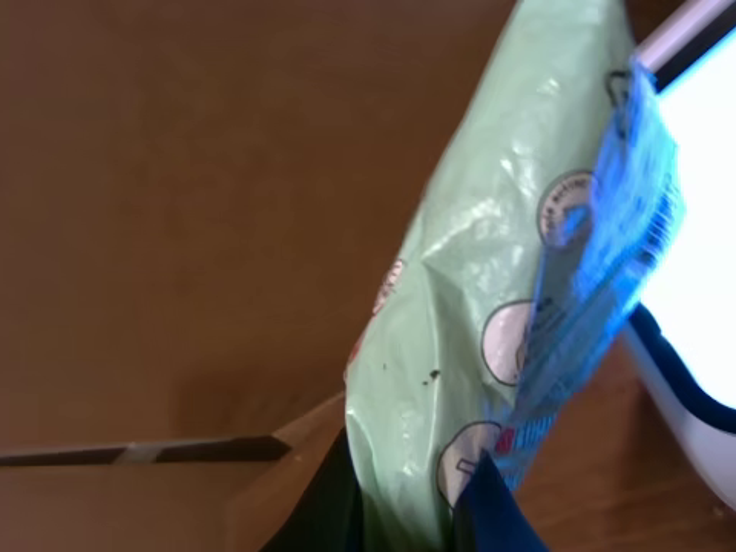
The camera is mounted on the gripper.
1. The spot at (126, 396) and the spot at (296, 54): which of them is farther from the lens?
the spot at (126, 396)
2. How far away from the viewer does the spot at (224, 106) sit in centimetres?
~17.5 cm
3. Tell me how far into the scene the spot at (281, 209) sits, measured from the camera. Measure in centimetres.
~22.7 cm
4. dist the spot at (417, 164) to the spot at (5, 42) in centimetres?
~13.9 cm
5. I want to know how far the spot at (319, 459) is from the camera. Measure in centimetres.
~46.7 cm
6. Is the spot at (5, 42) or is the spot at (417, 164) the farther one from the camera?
the spot at (417, 164)
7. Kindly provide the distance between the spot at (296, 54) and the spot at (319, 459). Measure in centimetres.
~39.1 cm
